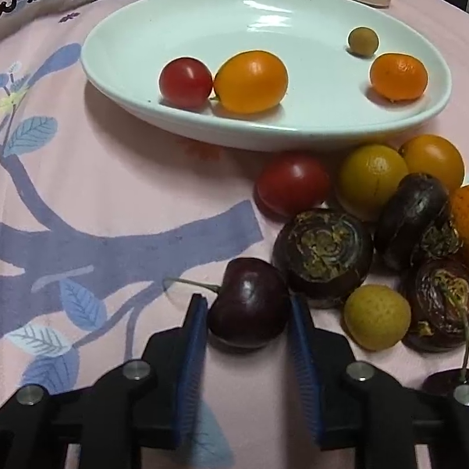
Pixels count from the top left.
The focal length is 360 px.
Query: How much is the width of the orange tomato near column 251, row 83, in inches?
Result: 1.6 in
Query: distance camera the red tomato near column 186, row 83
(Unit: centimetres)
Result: 17.8 cm
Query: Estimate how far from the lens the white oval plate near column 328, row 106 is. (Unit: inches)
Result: 8.3 in
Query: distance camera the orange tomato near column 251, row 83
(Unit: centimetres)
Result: 17.6 cm
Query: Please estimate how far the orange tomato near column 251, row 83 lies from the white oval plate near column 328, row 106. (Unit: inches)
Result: 2.3 in
